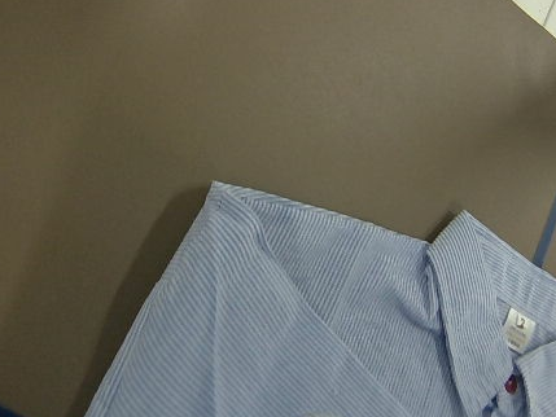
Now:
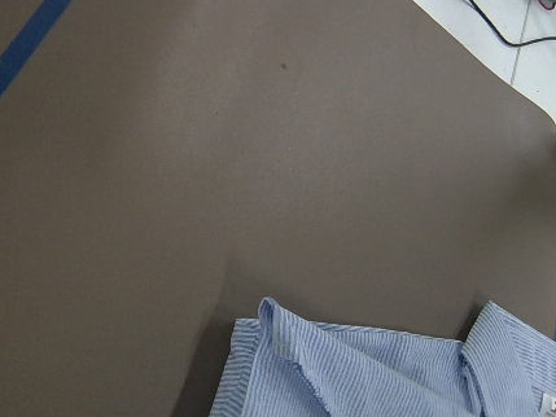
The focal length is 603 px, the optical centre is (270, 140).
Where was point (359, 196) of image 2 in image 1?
[343, 91]
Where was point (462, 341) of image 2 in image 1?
[429, 242]
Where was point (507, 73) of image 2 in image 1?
[541, 13]
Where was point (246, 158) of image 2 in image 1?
[232, 38]
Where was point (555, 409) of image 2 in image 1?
[521, 325]
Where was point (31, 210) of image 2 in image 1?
[22, 51]
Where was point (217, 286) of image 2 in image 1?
[189, 148]
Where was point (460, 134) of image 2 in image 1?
[460, 49]
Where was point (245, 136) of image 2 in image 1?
[233, 18]
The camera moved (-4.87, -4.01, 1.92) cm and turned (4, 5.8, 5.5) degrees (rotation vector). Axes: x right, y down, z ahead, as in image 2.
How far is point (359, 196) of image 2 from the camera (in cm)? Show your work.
Same point in image 1: (343, 91)
Lens distortion: small
Without the rotation = (343, 91) rotated by (-4, -5.8, -5.5) degrees = (279, 130)
Parallax in x = 279 - 359 = -80 px
Pixels from centre = 279 - 270 = 9 px
Depth = (focal length × move right - pixels from centre × move ahead) / parallax = (603 × (-4.87) - 9 × 1.92) / (-80) = (-2936.61 - 17.28) / (-80) = -2953.89 / (-80) = 36.9 cm
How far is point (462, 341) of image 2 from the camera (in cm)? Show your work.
Same point in image 1: (429, 242)
Lens distortion: small
Without the rotation = (429, 242) rotated by (-4, -5.8, -5.5) degrees = (378, 270)
Parallax in x = 378 - 462 = -84 px
Pixels from centre = 378 - 270 = 108 px
Depth = (focal length × move right - pixels from centre × move ahead) / parallax = (603 × (-4.87) - 108 × 1.92) / (-84) = (-2936.61 - 207.36) / (-84) = -3143.97 / (-84) = 37.4 cm
